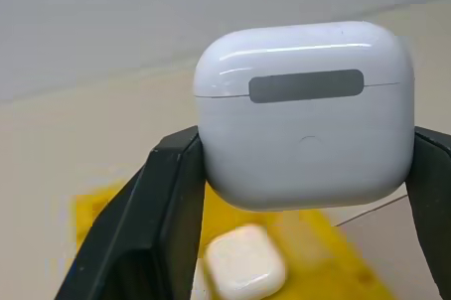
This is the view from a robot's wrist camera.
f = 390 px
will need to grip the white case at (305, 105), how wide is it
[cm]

I'd say 4.7 cm.

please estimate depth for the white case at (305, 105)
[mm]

Close to 84 mm.

